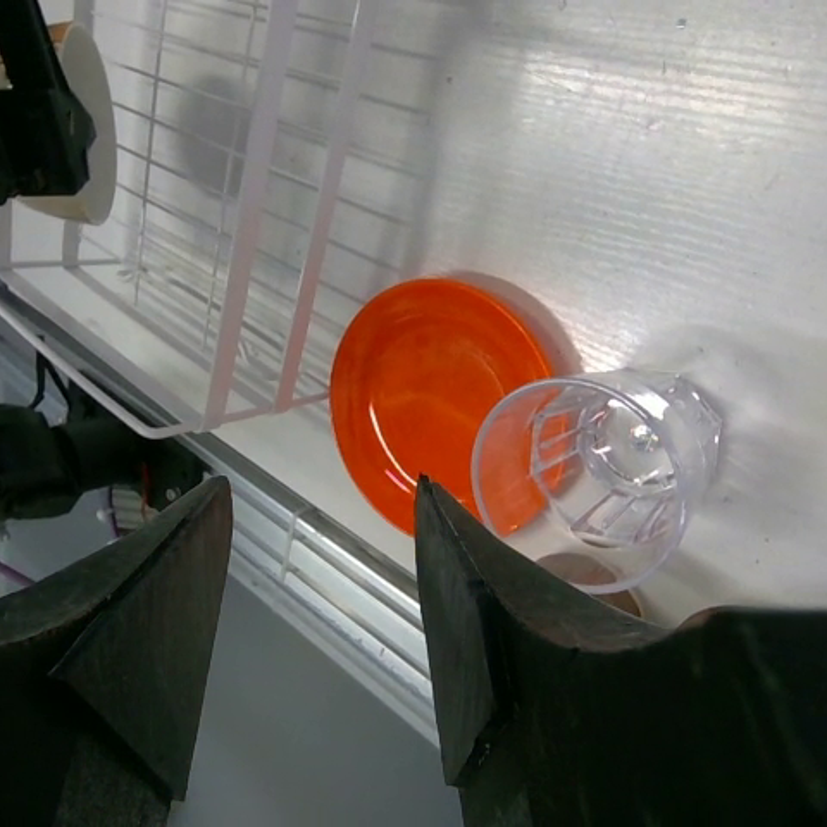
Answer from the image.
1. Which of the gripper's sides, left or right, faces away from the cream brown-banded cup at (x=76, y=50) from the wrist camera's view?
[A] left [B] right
B
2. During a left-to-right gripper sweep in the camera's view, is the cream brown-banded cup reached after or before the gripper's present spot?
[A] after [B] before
B
